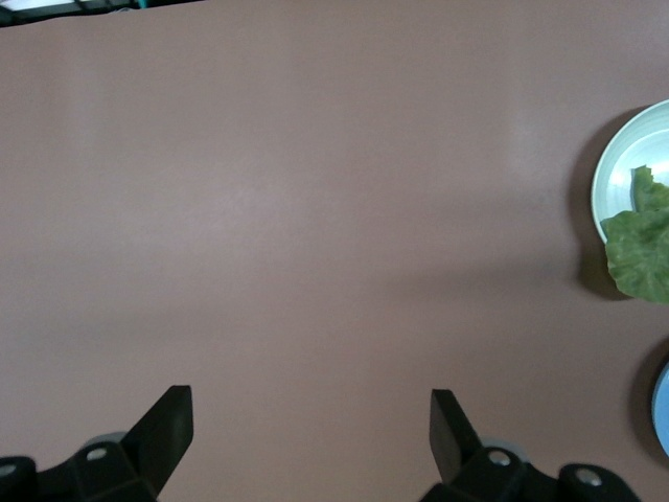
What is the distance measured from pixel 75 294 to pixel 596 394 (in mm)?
657

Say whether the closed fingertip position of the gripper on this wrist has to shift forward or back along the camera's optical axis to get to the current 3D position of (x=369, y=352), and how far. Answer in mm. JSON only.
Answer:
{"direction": "forward", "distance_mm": 332}

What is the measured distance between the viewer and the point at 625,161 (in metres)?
0.447

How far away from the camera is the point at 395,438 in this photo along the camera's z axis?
0.507m

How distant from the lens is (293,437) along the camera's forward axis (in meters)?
0.515

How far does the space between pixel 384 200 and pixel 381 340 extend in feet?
0.554

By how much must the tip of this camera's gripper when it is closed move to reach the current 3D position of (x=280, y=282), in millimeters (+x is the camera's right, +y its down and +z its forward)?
(-59, -29, 328)

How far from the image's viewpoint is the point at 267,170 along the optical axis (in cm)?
47.8

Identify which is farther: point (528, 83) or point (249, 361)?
point (249, 361)

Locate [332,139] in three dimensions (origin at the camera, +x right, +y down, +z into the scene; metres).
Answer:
(-0.006, -0.134, 0.470)

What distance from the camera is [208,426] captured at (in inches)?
20.50

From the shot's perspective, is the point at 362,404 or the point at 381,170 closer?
the point at 381,170

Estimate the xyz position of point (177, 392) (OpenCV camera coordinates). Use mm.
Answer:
(-56, 48, 141)

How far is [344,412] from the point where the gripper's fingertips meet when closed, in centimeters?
36.9

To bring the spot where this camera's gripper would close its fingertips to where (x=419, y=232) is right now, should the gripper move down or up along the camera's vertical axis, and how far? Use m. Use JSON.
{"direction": "up", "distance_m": 0.089}

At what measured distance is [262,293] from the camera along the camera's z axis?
495 millimetres

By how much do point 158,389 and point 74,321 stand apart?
138mm

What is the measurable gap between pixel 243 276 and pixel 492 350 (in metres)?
0.315

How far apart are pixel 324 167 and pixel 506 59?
23.6 cm

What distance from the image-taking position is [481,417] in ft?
1.632

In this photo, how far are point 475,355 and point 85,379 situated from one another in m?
0.498

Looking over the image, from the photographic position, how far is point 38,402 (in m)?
0.531

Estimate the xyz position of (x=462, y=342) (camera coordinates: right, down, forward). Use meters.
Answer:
(0.150, 0.105, 0.488)

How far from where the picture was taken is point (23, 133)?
0.491 meters
